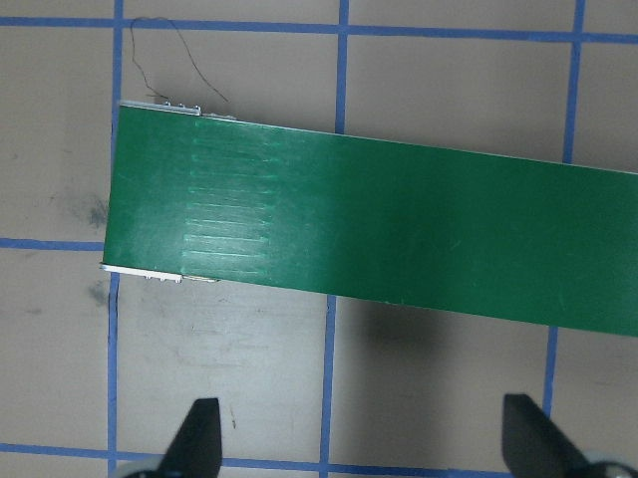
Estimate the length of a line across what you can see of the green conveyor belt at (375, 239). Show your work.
Physical size ≈ 14.8 cm
Edges: (368, 299), (389, 141)
Apparent size = √((389 − 368)² + (299 − 141)²) = 159 px
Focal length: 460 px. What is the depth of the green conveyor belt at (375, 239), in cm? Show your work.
Distance from the camera = focal length × physical size / apparent size = 460 × 14.8 / 159 = 42.8 cm
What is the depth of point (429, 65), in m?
0.488
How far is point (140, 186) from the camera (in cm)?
42.9
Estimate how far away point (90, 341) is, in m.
0.515
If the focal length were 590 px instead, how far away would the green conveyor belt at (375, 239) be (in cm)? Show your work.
Distance from the camera = focal length × physical size / apparent size = 590 × 14.8 / 159 = 54.9 cm
